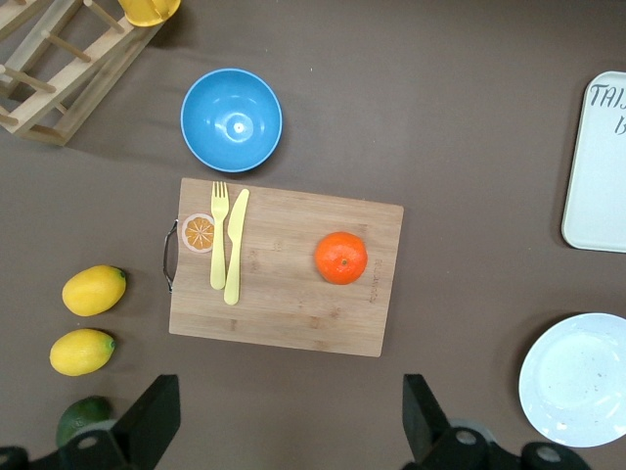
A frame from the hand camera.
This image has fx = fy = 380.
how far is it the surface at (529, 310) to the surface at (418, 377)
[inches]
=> 22.0 in
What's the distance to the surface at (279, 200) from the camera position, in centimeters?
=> 55.9 cm
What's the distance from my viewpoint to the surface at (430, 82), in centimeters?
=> 55.9 cm
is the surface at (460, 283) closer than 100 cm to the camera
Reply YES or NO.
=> YES
